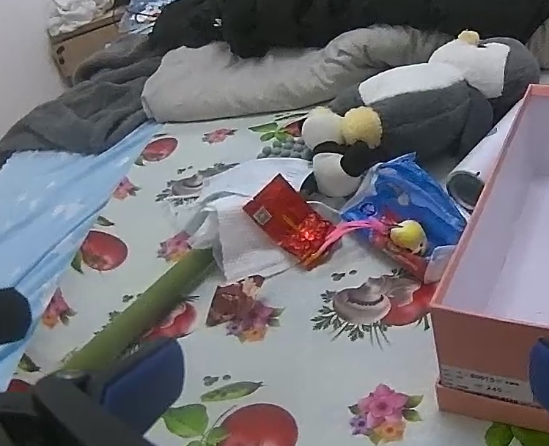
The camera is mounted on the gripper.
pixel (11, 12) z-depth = 1691 mm
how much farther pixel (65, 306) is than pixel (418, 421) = 201 mm
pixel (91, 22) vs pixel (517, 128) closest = pixel (517, 128)
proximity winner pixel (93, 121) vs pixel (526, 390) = pixel (526, 390)
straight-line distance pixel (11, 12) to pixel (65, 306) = 1558 mm
